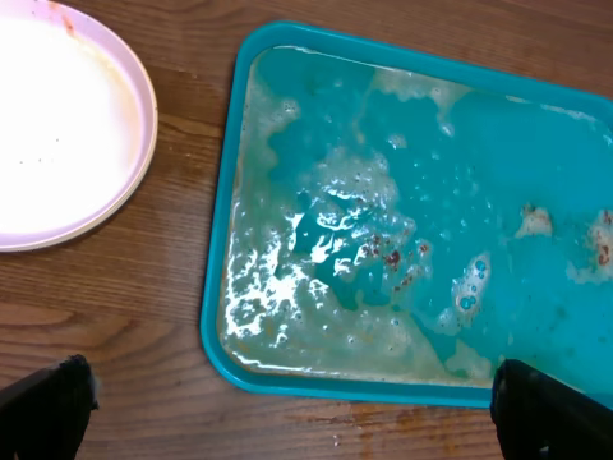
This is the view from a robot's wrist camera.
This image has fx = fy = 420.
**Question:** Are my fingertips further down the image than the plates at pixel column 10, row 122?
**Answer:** yes

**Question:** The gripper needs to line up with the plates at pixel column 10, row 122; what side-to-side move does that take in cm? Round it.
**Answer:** 21 to the left

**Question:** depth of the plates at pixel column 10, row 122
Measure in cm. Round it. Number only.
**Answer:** 30

